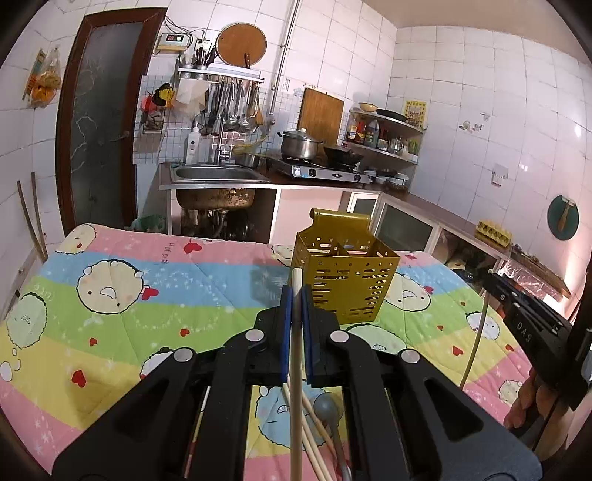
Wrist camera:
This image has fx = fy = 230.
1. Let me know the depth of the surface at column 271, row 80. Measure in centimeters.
140.3 cm
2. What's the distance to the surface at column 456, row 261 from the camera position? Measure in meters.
1.332 m
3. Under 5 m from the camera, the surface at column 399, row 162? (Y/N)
Y
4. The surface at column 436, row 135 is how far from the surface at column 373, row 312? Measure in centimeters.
210.0 cm
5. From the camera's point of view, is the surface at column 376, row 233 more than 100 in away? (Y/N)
N
